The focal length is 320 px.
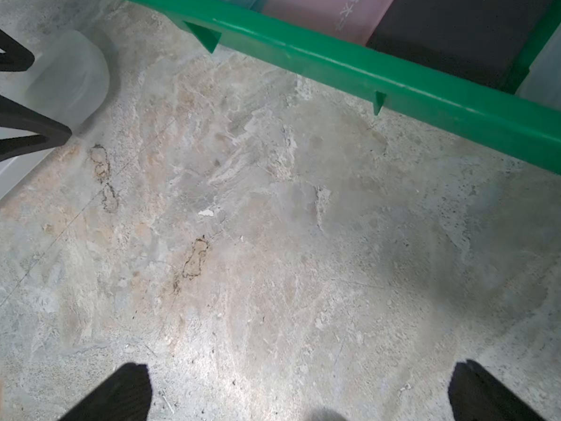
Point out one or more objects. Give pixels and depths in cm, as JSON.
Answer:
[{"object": "green storage box", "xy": [421, 100], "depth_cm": 13.0}]

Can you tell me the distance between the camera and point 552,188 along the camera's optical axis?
0.156 meters

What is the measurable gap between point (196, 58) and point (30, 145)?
0.134 metres

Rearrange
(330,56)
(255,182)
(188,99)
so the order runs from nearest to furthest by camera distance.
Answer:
(330,56) < (255,182) < (188,99)

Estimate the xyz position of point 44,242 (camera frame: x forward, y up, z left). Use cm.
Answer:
(25.5, -2.3, 18.3)

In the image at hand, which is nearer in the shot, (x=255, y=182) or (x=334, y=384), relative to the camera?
(x=334, y=384)

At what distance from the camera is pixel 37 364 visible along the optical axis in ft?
0.808

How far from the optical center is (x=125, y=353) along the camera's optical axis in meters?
0.224

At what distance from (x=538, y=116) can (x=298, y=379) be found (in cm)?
16.6

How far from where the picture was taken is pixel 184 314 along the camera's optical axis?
213mm

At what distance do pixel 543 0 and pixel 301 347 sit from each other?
0.702 ft

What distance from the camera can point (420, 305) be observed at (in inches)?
6.68

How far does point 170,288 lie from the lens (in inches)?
8.61

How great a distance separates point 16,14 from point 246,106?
0.257 meters

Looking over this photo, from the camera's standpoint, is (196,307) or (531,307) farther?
(196,307)

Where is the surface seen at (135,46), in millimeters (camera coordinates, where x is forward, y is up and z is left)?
(252, 122, 114)

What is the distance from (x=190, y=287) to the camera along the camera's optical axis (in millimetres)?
214

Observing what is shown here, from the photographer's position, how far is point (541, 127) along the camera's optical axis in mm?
113
